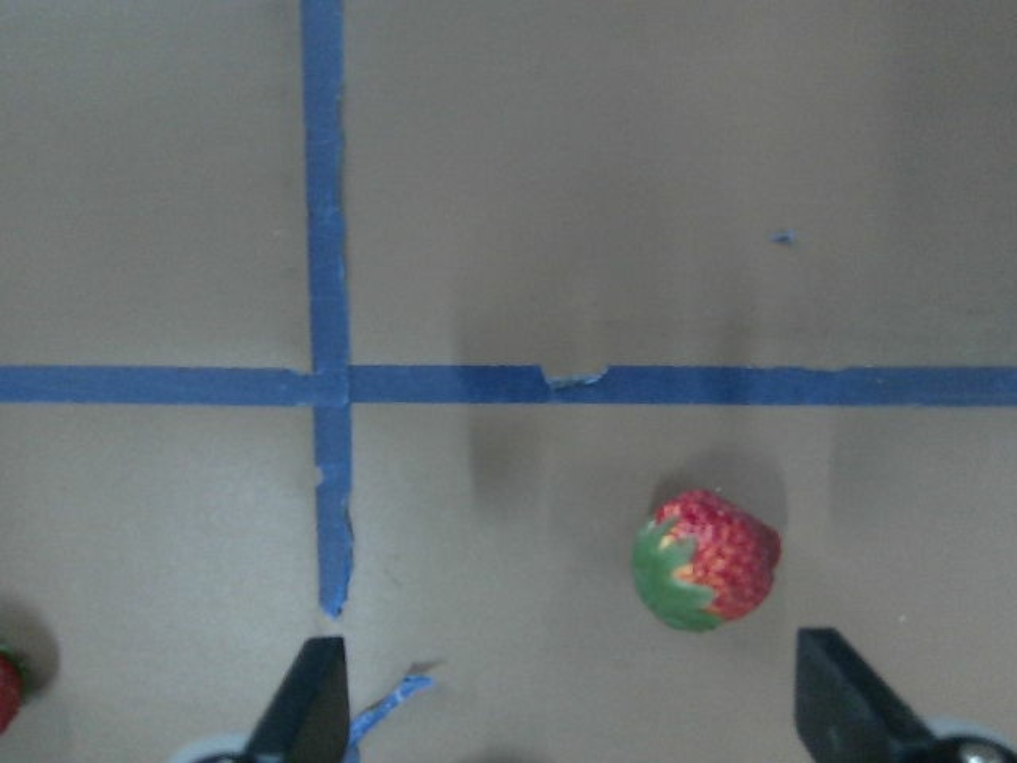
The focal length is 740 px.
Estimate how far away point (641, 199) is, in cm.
17.8
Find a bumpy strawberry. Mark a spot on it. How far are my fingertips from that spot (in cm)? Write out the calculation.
Where the fingertips would meet: pixel (566, 649), depth ≈ 16.0 cm
Bumpy strawberry: pixel (704, 557), depth ≈ 16.5 cm
Forward = object depth - fingertip depth = 16.5 - 16.0 = 0.5 cm
Right of the fingertips ≈ 3.1 cm
Down from the fingertips ≈ -1.9 cm
Total distance = √(forward² + right² + down²) = √(0.5² + 3.1² + (-1.9)²) = 3.7 cm
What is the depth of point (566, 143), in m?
0.177
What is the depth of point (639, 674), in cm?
19.9
